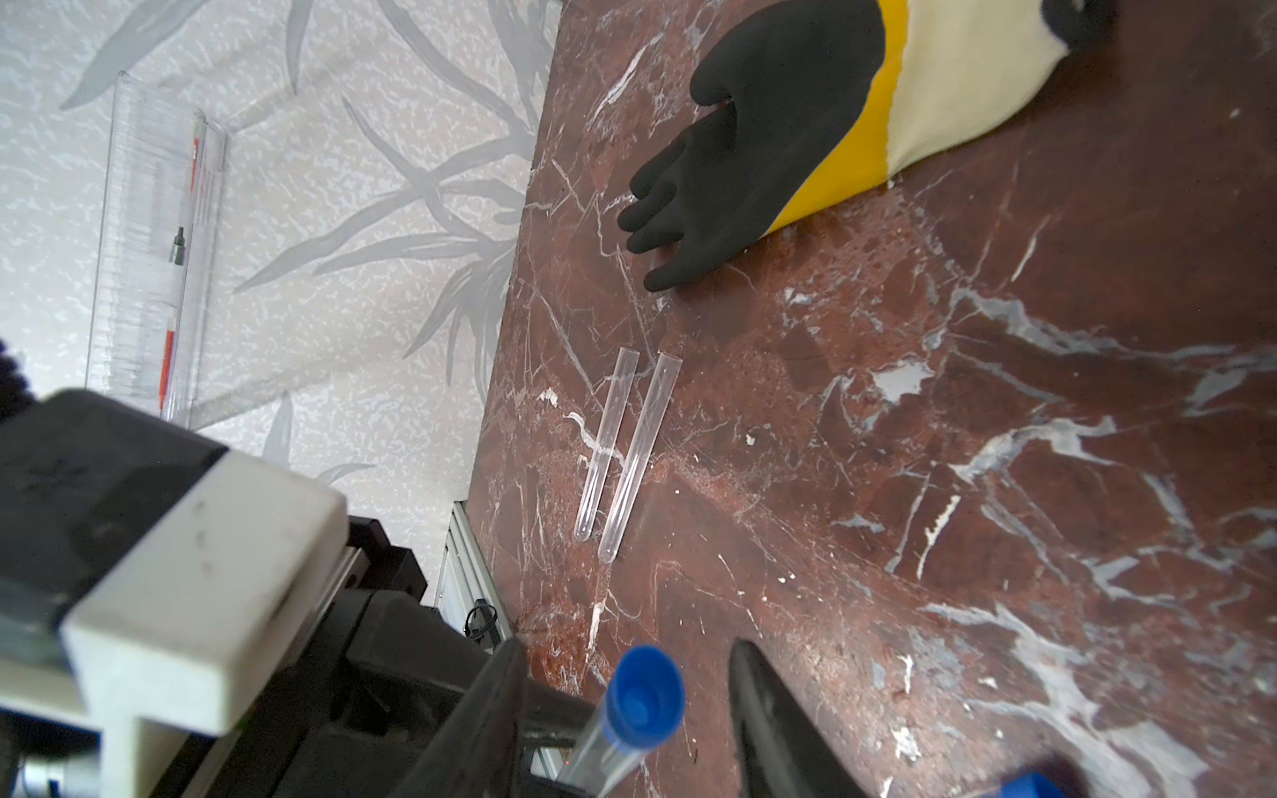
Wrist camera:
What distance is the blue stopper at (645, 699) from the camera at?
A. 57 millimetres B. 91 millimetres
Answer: B
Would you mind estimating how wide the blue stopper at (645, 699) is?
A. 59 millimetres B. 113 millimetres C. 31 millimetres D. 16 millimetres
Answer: D
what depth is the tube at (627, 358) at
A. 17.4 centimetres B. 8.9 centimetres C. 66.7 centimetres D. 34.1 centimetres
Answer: D
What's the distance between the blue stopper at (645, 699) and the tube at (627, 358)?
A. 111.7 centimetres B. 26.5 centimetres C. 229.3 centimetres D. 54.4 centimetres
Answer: B
